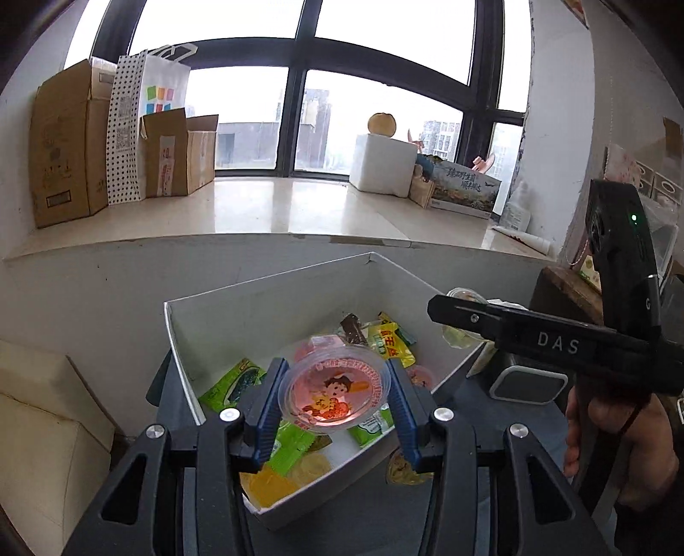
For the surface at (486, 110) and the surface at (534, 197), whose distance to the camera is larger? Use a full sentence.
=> Given the surface at (486, 110) and the surface at (534, 197), the farther one from the lens is the surface at (486, 110).
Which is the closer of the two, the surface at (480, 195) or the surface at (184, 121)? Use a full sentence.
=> Checking the surface at (480, 195) against the surface at (184, 121), the one with less depth is the surface at (184, 121).
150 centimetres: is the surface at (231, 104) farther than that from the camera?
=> No
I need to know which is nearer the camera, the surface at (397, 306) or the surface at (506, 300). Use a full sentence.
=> Looking at the surface at (397, 306) and the surface at (506, 300), what sits nearer the lens is the surface at (397, 306).
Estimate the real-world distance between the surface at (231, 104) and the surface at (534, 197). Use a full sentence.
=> The Euclidean distance from the surface at (231, 104) to the surface at (534, 197) measures 103 centimetres.
